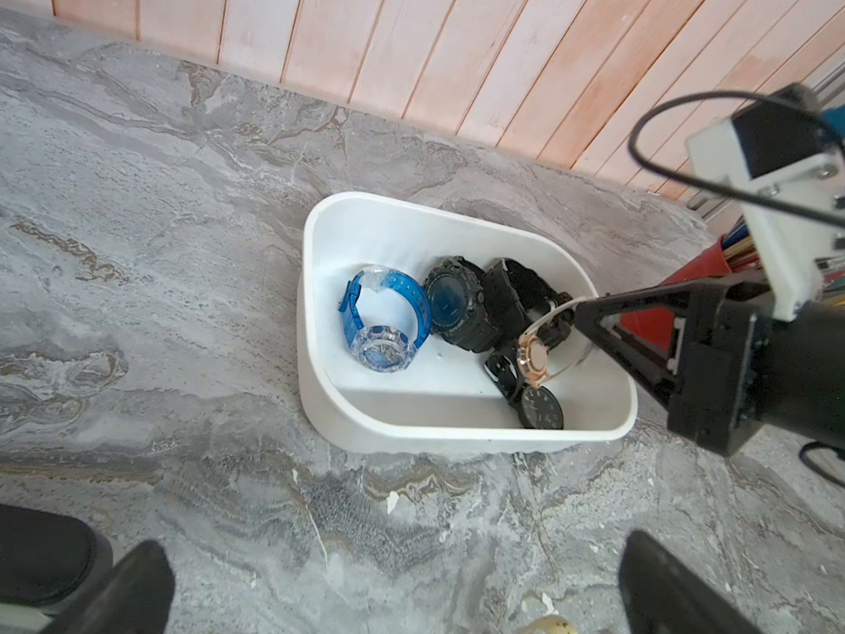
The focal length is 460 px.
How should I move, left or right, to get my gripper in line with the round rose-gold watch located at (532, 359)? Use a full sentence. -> With respect to the fingers, the round rose-gold watch located at (532, 359) is located on the right.
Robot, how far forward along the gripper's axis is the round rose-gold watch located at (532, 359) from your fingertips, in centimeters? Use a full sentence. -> Counting only the direction the gripper points, the round rose-gold watch located at (532, 359) is ahead of the jaw tips by 21.5 cm.
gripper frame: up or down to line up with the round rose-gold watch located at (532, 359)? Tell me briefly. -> It's down.
